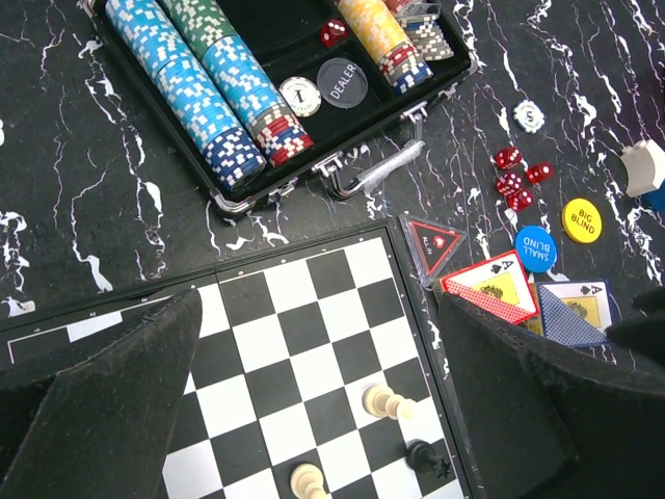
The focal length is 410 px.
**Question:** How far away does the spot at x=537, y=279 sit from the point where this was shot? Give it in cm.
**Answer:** 42.0 centimetres.

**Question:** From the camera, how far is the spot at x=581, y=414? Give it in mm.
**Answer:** 67 millimetres.

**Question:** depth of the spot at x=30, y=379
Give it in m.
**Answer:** 0.068 metres.

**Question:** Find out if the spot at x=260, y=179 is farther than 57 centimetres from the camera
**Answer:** No.

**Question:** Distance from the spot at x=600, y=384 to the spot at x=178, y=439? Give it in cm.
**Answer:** 28.7 centimetres.

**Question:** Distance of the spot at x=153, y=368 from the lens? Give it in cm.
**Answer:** 10.9 centimetres.

